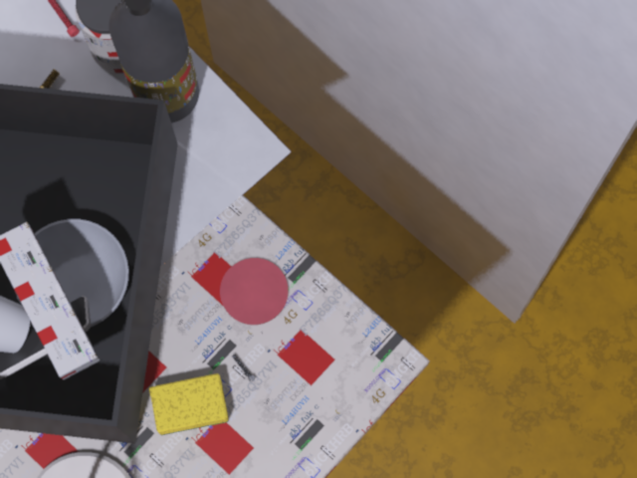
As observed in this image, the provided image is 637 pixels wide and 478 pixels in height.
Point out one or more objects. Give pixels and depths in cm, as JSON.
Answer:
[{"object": "sponge", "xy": [188, 404], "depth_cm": 187.0}, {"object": "coaster", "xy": [254, 291], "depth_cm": 193.8}]

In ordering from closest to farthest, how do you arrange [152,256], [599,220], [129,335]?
[129,335]
[152,256]
[599,220]

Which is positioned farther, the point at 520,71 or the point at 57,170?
the point at 57,170

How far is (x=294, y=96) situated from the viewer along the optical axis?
2.72m

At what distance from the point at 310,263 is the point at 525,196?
412 millimetres

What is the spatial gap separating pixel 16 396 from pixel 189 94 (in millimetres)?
447

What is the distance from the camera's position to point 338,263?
9.412ft

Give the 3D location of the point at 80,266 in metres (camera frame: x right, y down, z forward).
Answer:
(-0.309, 0.035, 1.945)

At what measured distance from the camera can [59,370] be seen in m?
1.78

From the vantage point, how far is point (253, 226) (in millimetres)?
1964

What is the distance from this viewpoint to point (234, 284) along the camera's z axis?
1.94 metres

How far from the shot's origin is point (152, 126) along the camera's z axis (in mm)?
1914

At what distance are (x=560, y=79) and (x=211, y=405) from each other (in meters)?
0.58

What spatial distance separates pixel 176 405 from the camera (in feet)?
6.13

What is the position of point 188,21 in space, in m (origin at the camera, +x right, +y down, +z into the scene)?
(-0.259, -0.434, 2.996)

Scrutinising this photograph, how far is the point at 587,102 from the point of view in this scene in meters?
1.76

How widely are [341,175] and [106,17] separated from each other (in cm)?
108.9

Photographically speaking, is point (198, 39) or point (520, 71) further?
point (198, 39)
